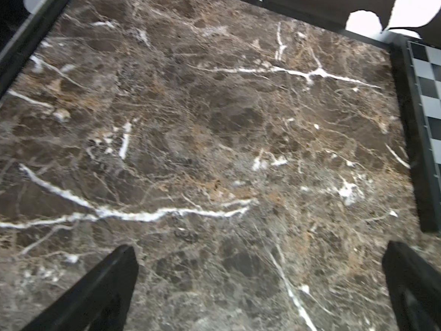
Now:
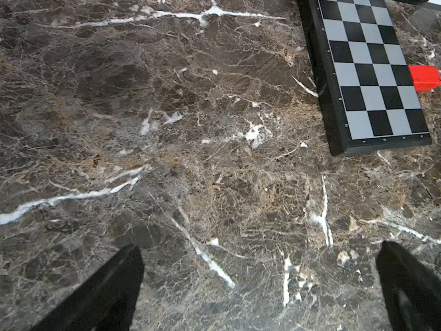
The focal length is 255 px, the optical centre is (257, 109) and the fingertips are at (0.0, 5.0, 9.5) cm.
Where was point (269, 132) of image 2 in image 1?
[361, 193]
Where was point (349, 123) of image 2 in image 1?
out of view
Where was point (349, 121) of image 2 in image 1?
out of view
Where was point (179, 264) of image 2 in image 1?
[273, 300]
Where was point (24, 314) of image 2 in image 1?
[150, 305]
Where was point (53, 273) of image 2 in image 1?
[175, 276]
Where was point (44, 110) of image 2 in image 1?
[185, 134]
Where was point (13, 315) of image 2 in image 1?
[143, 303]
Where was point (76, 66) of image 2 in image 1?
[211, 102]
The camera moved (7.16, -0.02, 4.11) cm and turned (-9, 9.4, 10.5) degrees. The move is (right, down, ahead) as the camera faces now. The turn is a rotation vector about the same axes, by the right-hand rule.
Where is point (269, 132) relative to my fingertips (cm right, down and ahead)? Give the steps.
Same point in image 1: (361, 193)
Lens distortion: small
With the camera's turn undone = (361, 193) rotated by (9, -9.4, -10.5) degrees = (321, 133)
Parallax in x = 321 − 269 = 52 px
Pixels from centre = 321 − 257 = 64 px
Depth = (focal length × move right − pixels from centre × move ahead) / parallax = (255 × 7.16 − 64 × 4.11) / 52 = (1825.8 − 263.04) / 52 = 1562.76 / 52 = 30.1 cm
Right of the camera = (x − centre x) × depth / focal length = (269 − 257) × 30.1 / 255 = 1.4 cm
Down from the camera = (y − centre y) × depth / focal length = (132 − 109) × 30.1 / 255 = 2.7 cm
From the fingertips = (right, down, depth) − fingertips = (1.4, 2.7, 30.1) − (0.0, 5.0, 9.5) = (1.4, -2.3, 20.6) cm
Would closing now pinch that exact spot? no
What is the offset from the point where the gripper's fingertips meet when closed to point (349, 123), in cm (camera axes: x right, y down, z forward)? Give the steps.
Same point in image 1: out of view, so can't triangulate
Depth ≈ 30.7 cm
Right of the camera ≈ 11.1 cm
Down from the camera ≈ 1.5 cm
From the fingertips = (right, down, depth) − fingertips = (11.1, 1.5, 30.7) − (0.0, 5.0, 9.5) = (11.1, -3.5, 21.2) cm
Would closing now pinch that exact spot? no
